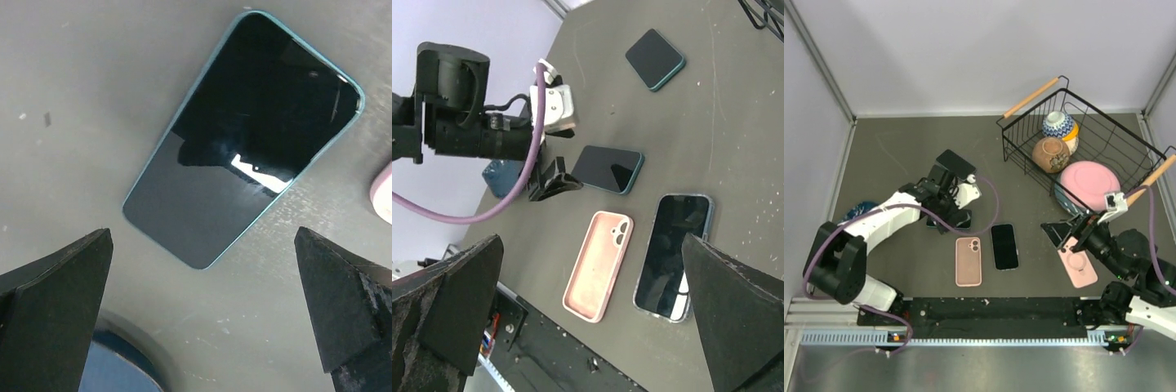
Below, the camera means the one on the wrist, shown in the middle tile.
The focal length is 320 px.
How long is the empty pink phone case at (598,266) please? Use a full sentence.

Measured along its longest side, the empty pink phone case at (598,266) is about 6.1 in.

So how far away from us is the empty pink phone case at (598,266) in this picture? Use a full sentence.

From the look of it, the empty pink phone case at (598,266) is 18.2 in from the camera.

Distance of the teal-edged phone at (608,169) from the lens? Use a full sentence.

From the lens, the teal-edged phone at (608,169) is about 20.2 in away.

